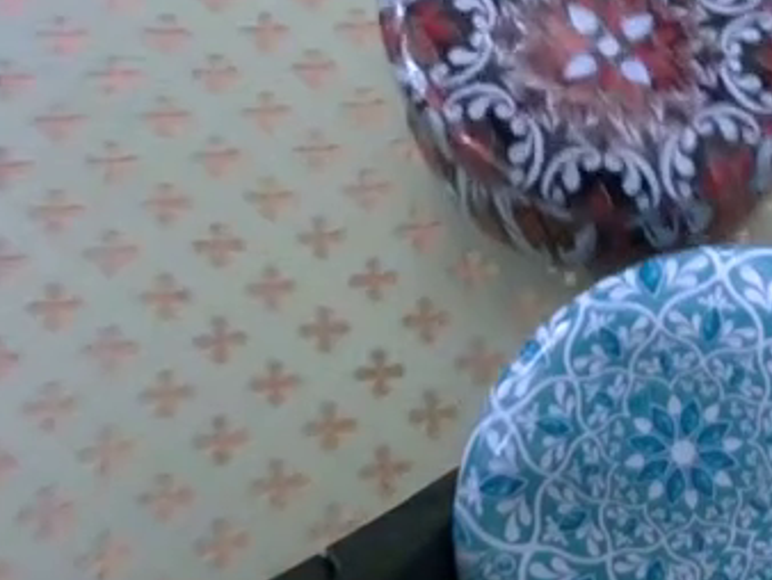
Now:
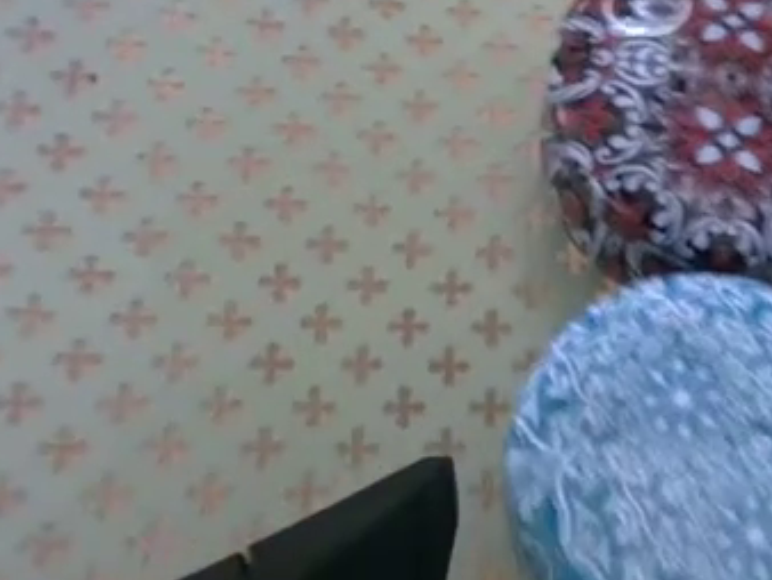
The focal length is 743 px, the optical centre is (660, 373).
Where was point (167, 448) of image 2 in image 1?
[9, 482]
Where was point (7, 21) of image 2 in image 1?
out of view
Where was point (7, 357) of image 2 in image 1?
out of view
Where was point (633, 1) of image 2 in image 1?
out of view
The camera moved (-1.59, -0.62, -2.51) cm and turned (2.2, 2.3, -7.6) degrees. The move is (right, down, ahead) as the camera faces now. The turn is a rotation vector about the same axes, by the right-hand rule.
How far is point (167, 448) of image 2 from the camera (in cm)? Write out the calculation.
Match in image 1: (9, 482)
Lens distortion: too large to triangulate
Depth ≈ 13.0 cm
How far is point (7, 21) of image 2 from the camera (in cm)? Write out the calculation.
Match in image 1: out of view, so can't triangulate
Depth ≈ 14.1 cm
